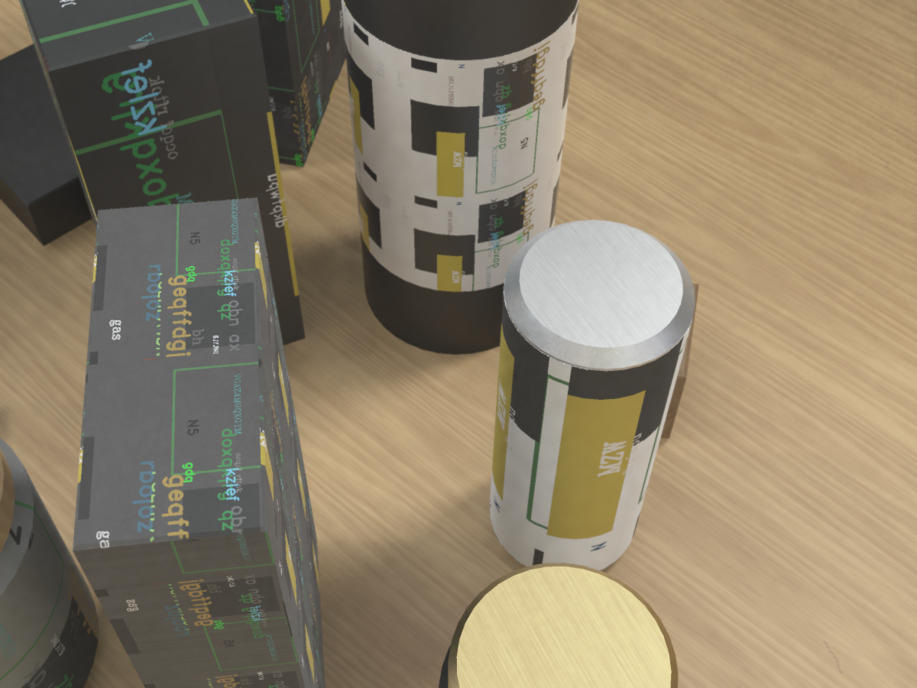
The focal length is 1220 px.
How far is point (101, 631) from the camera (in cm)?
41.6
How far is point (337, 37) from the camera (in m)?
0.567
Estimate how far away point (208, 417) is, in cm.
25.7
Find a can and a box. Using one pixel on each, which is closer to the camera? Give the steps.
Can: pixel (584, 388), depth: about 33.3 cm
Box: pixel (169, 111), depth: about 37.5 cm
Compare the depths: 33.3 < 37.5
Closer: can
